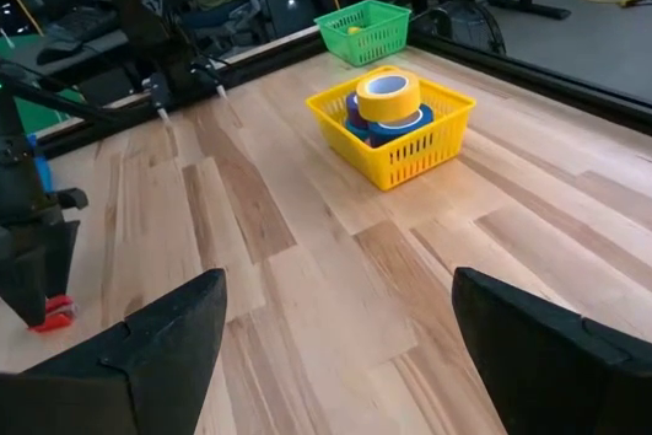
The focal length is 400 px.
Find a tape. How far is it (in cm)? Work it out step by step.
Pixel: (389, 90)
Edge pixels: (358, 100), (419, 92)
Apparent size = sqrt((419 - 358)^2 + (100 - 92)^2) = 62 px
Actual size ≈ 5.7 cm
Distance from the camera = focal length * actual size / apparent size = 400 * 5.7 / 62 = 36.8 cm
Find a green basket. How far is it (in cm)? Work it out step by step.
Pixel: (389, 36)
Edge pixels: (326, 46), (409, 15)
Apparent size = sqrt((409 - 326)^2 + (46 - 15)^2) = 89 px
Actual size ≈ 15.0 cm
Distance from the camera = focal length * actual size / apparent size = 400 * 15.0 / 89 = 67.4 cm
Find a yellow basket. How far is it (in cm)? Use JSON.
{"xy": [392, 164], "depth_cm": 35.6}
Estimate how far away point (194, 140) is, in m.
0.581
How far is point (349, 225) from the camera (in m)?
0.357
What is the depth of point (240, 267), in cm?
35.3
